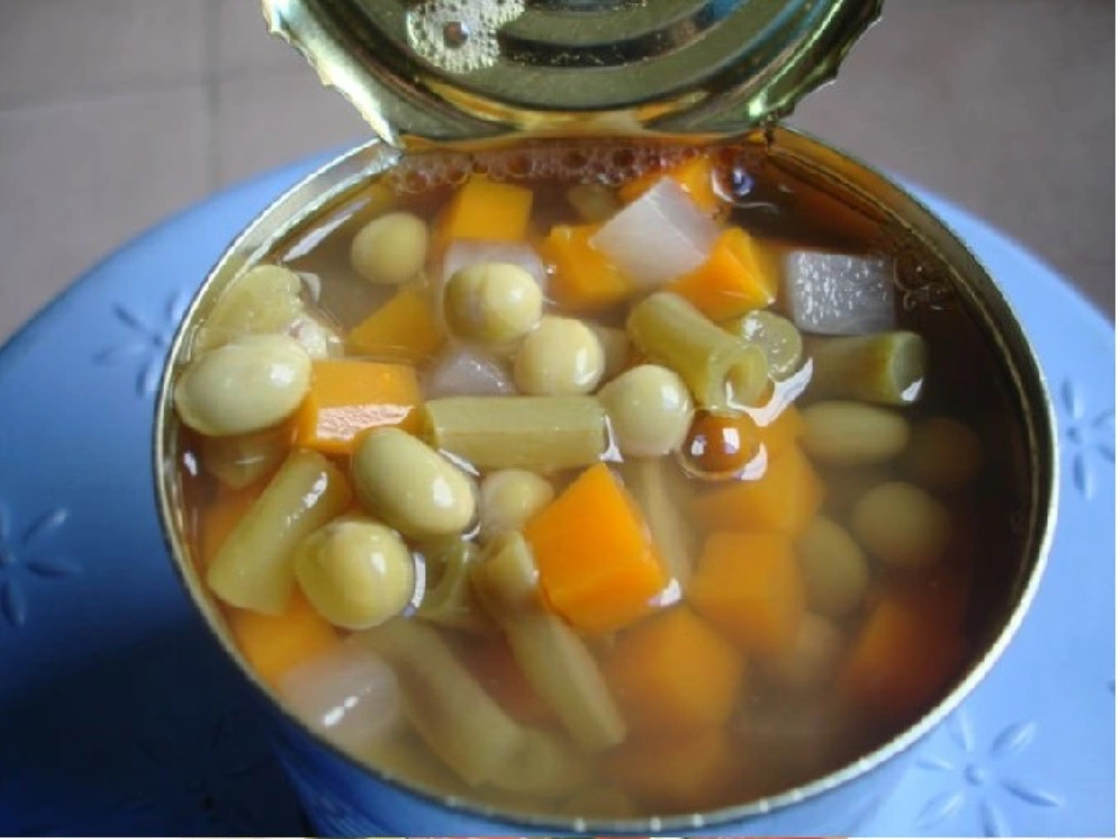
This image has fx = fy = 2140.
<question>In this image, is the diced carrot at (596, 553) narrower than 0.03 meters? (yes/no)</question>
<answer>Yes.</answer>
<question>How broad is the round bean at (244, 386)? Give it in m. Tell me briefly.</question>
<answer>Roughly 0.007 meters.</answer>
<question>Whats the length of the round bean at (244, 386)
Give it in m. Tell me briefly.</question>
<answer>Around 0.012 meters long.</answer>
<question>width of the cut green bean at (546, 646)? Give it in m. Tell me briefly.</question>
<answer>Something like 0.005 meters.</answer>
